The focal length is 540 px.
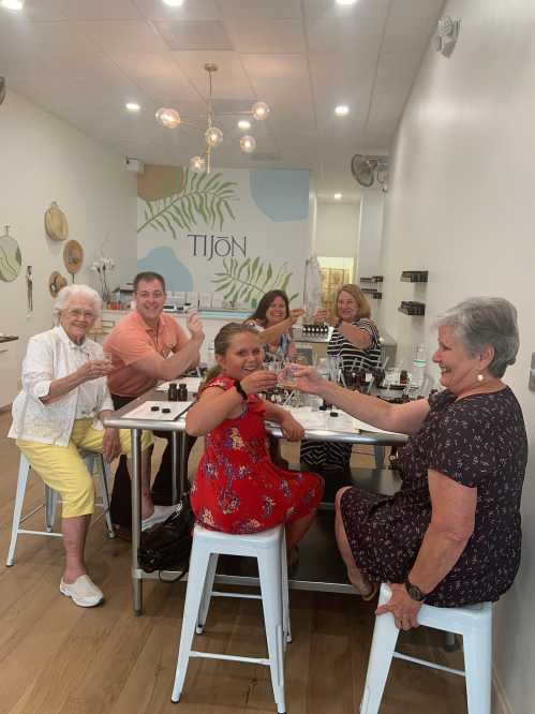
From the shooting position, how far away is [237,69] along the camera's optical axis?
4523 mm

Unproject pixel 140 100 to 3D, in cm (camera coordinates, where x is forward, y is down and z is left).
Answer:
(543, -259, 128)

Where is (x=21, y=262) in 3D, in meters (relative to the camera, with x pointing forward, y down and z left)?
(5.47, -0.97, 2.50)

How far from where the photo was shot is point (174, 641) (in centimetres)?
209

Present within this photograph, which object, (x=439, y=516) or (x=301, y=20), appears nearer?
(x=439, y=516)

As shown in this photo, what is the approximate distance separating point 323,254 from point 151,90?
7972 millimetres

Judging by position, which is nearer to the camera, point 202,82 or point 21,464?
point 21,464

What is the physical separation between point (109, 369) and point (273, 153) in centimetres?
577

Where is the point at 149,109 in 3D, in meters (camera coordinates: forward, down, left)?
(5.74, -2.64, 1.26)

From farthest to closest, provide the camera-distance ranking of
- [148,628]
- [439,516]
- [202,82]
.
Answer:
[202,82] > [148,628] > [439,516]

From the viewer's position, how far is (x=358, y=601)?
241 centimetres

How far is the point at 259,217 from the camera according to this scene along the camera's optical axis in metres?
8.39

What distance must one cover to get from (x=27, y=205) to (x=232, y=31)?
2.89 m

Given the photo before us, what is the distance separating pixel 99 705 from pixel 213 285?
7.23m

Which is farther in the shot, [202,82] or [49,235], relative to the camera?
[49,235]

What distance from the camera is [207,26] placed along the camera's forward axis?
12.4 ft

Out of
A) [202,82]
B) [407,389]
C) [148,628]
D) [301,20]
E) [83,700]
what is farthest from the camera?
[202,82]

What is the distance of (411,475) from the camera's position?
167 centimetres

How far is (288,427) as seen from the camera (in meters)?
1.96

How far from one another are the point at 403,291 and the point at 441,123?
1803 mm

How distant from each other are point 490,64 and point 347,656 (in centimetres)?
246

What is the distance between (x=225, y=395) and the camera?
174cm

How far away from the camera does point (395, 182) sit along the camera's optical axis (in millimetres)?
5992
